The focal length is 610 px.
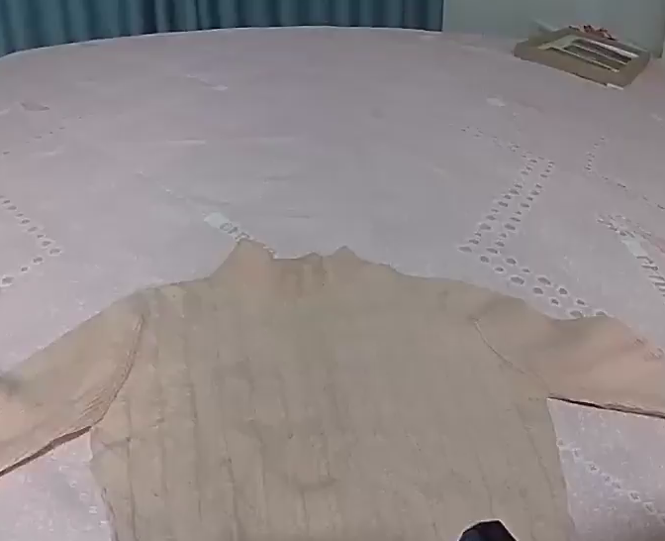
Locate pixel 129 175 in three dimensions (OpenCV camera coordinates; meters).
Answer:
(-0.285, -0.140, 0.835)

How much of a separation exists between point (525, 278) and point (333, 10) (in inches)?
72.99

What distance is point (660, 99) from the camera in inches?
56.21

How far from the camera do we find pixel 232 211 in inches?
29.66

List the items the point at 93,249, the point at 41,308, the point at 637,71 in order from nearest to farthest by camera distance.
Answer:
the point at 41,308
the point at 93,249
the point at 637,71

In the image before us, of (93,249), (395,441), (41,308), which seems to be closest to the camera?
(395,441)

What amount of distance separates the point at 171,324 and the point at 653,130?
114.5cm

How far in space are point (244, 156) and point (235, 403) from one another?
50.4 centimetres

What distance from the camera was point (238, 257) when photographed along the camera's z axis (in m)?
0.62

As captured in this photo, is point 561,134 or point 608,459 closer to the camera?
point 608,459

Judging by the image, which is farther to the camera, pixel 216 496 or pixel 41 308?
pixel 41 308

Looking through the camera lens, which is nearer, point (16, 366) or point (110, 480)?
point (110, 480)

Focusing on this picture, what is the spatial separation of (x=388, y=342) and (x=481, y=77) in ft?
3.27

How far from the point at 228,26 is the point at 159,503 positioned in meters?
2.10

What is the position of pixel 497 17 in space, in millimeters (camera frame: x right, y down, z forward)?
(710, -1037, 2305)

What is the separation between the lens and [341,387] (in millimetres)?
501

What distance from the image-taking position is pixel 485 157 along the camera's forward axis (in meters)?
0.95

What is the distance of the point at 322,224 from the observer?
73.9cm

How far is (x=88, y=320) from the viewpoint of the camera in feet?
1.87

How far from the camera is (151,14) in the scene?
2120 millimetres

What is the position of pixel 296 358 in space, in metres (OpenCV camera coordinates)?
(-0.031, 0.076, 0.528)

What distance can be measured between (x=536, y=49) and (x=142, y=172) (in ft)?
4.09

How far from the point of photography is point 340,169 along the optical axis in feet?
2.86
